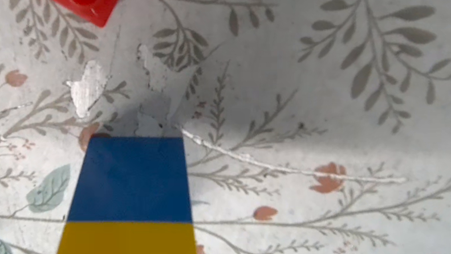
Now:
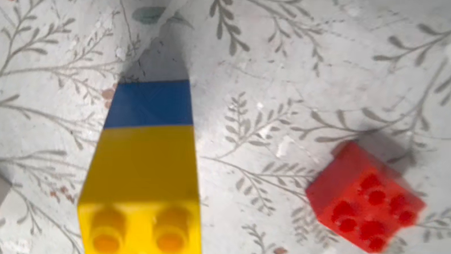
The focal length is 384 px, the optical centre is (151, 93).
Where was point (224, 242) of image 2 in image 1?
out of view
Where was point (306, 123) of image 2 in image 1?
out of view
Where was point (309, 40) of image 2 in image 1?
out of view
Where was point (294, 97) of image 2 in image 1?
out of view
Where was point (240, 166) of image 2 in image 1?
out of view
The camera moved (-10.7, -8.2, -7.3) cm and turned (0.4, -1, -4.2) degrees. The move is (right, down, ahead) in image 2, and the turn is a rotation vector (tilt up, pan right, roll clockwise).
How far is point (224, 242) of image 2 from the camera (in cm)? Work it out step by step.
Match in image 1: out of view, so can't triangulate
Depth by eye ≈ 19.7 cm
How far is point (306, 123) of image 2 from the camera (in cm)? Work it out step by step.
Match in image 1: out of view, so can't triangulate
Depth by eye ≈ 16.9 cm
